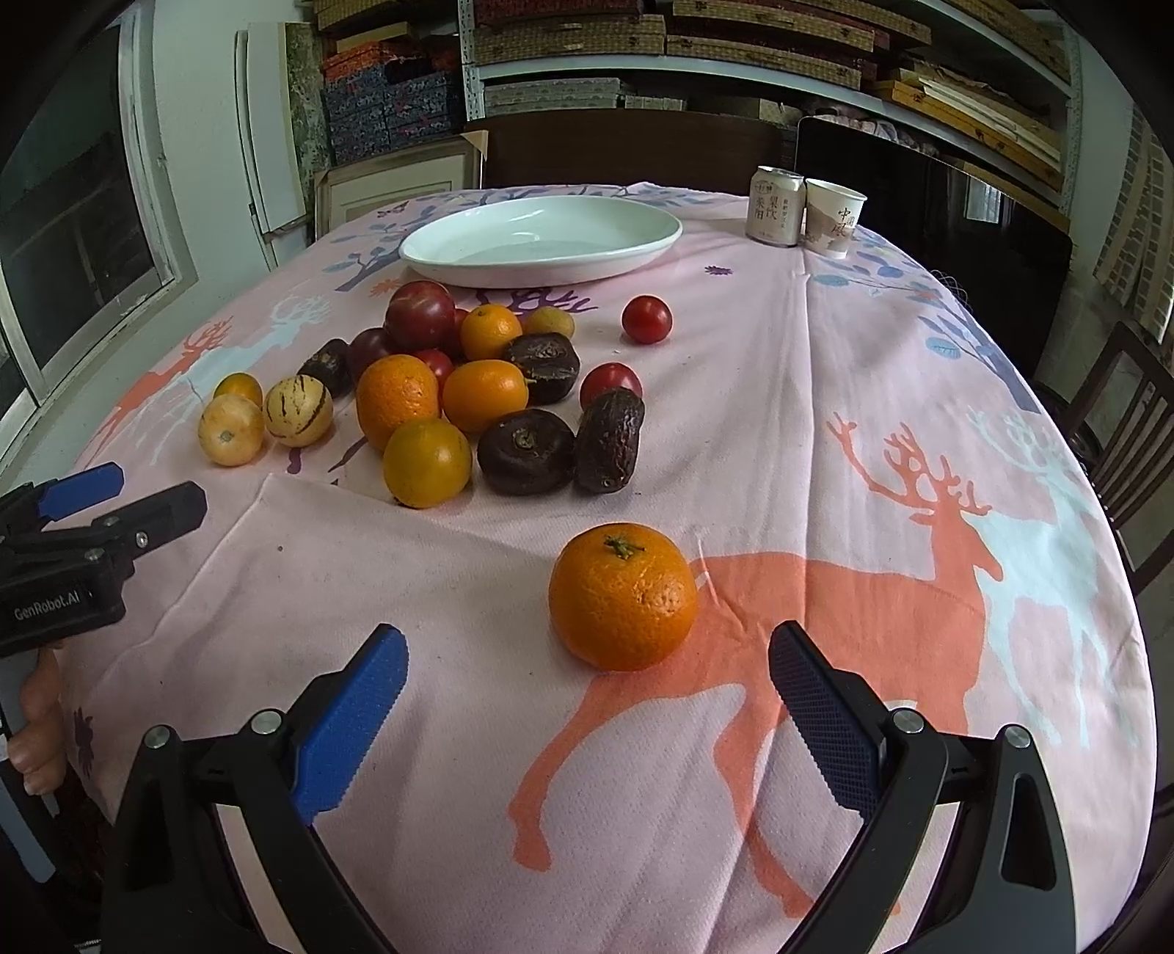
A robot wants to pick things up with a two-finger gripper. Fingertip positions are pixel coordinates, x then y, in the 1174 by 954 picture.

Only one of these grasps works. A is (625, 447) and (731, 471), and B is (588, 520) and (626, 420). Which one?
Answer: B

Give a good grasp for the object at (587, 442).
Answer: [[557, 453], [664, 477]]

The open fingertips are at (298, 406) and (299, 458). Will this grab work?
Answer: Yes

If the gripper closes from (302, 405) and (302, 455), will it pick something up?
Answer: Yes

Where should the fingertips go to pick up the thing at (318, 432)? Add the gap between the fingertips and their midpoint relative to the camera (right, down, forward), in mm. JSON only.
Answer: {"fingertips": [[266, 443], [345, 408]], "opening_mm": 52, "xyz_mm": [-156, -41, 209]}

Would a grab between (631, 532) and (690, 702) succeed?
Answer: Yes

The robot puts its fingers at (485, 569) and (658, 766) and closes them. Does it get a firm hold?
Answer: No

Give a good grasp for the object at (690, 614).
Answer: [[521, 605], [723, 621]]

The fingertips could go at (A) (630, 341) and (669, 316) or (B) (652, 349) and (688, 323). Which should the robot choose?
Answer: A

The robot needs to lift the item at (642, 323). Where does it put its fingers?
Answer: [[610, 311], [687, 343]]

